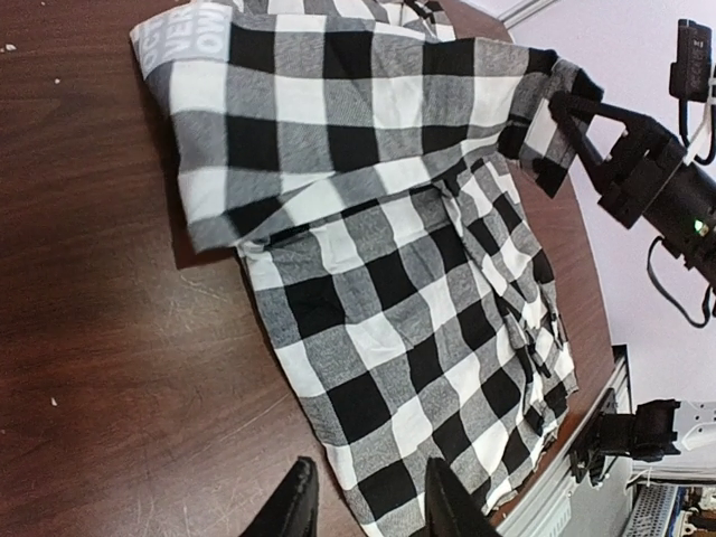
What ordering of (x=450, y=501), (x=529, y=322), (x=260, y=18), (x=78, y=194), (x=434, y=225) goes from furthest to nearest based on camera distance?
(x=529, y=322) > (x=434, y=225) > (x=260, y=18) > (x=78, y=194) > (x=450, y=501)

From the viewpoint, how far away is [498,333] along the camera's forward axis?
36.1 cm

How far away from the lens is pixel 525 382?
1.184ft

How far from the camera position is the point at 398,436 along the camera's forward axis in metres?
0.262

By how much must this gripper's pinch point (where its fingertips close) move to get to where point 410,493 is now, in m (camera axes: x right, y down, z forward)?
(0.032, 0.113, 0.165)

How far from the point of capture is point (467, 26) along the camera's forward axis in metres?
0.487

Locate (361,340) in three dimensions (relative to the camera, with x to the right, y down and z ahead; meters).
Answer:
(-0.004, 0.043, 0.265)

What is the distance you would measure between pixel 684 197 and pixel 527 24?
65.4 centimetres

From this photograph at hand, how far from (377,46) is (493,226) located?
21.8 cm

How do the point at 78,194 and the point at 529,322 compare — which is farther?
the point at 529,322

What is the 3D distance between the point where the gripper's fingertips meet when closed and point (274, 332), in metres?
0.147

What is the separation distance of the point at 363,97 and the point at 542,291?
29.9 centimetres

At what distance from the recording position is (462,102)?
238 mm

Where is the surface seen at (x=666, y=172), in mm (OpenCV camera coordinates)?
(178, -64, 169)

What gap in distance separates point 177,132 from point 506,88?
8.66 inches

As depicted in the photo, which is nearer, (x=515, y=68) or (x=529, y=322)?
(x=515, y=68)

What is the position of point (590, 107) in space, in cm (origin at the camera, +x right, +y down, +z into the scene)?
(15.5, -11.9, 21.2)

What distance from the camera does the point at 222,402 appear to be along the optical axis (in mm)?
207

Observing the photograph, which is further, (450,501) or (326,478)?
(326,478)

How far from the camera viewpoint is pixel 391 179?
252 millimetres

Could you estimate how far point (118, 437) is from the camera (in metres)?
0.166

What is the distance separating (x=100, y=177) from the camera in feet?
0.598

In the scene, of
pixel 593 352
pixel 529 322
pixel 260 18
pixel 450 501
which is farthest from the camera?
pixel 593 352

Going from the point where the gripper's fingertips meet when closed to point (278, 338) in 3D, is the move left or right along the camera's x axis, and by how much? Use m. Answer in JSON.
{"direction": "left", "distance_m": 0.056}

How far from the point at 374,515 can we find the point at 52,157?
32.4 cm

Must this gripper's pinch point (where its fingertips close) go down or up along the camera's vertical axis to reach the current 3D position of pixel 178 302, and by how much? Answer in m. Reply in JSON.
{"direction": "up", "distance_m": 0.039}

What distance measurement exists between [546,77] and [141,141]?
0.280 m
